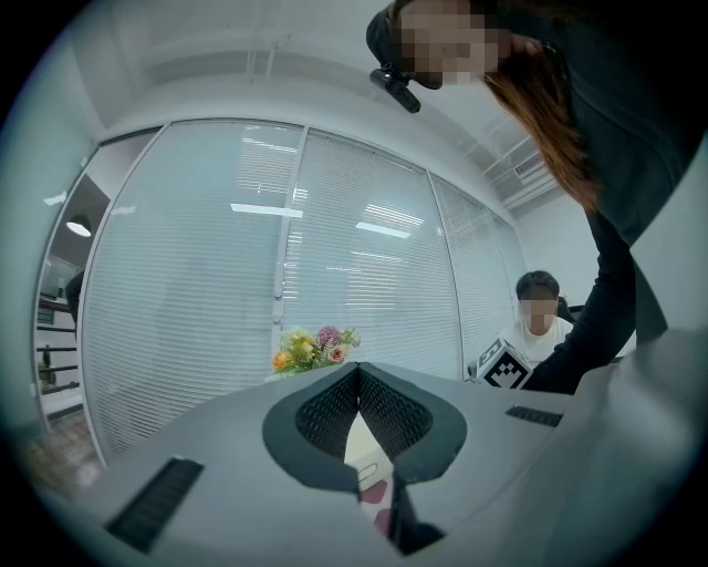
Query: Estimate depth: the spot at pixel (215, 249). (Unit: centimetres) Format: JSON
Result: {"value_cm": 57.1}
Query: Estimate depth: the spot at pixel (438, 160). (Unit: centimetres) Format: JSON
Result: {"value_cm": 140.2}
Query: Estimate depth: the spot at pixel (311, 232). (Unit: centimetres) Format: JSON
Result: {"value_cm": 74.9}
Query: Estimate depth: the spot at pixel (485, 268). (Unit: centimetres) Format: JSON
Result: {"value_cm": 125.7}
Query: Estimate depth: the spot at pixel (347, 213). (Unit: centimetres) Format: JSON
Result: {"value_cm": 84.8}
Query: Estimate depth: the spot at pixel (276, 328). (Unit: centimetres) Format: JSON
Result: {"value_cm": 59.8}
